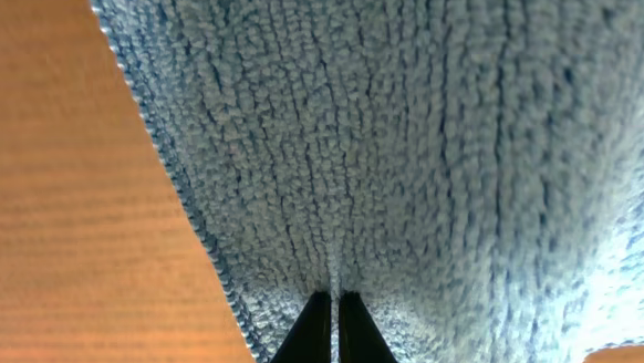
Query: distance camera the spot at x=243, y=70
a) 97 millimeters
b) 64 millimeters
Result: b
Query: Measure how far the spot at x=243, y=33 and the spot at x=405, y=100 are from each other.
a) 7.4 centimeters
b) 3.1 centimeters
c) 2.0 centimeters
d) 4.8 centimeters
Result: b
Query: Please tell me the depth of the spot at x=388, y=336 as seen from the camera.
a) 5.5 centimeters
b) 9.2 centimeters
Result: b
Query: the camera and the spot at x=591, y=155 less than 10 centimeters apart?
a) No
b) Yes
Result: b
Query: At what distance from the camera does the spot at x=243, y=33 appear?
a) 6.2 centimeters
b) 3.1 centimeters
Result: a
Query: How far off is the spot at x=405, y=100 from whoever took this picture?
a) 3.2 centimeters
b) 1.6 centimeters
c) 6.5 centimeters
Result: c
